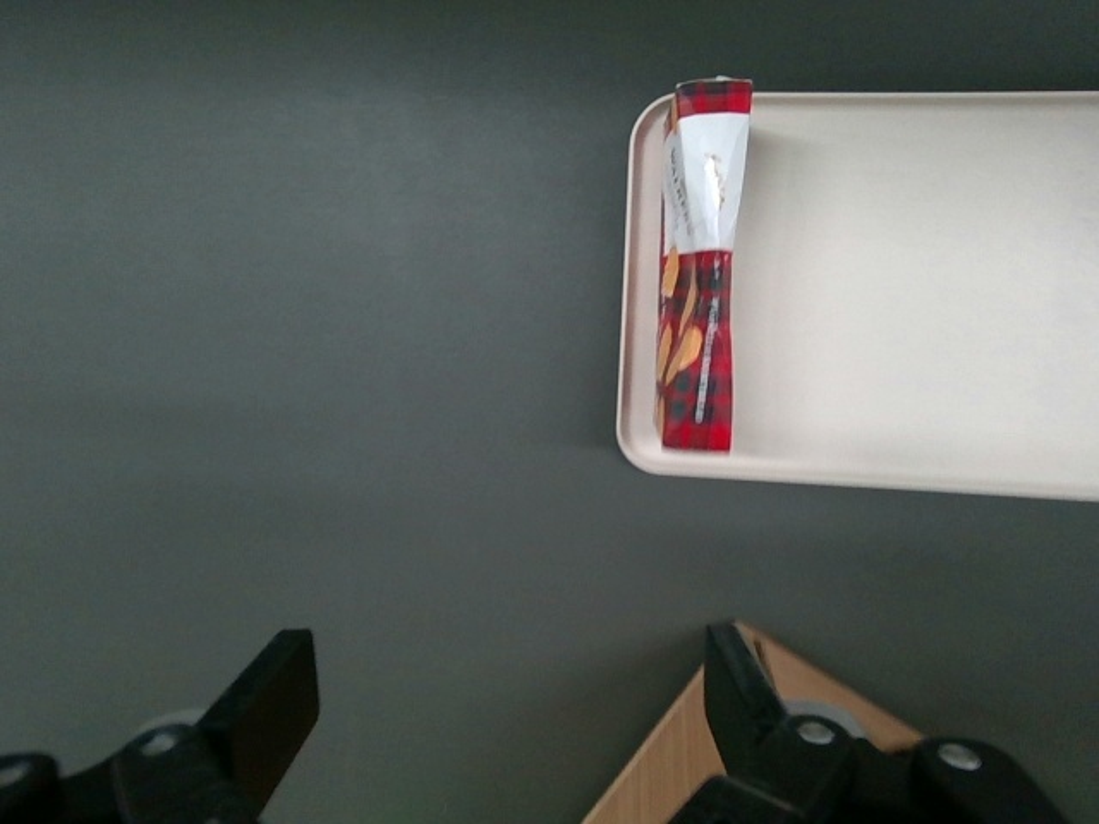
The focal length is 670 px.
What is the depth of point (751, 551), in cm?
51.2
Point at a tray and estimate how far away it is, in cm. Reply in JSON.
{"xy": [917, 261], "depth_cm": 45.5}
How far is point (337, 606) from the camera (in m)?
0.57
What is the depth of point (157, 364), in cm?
54.7
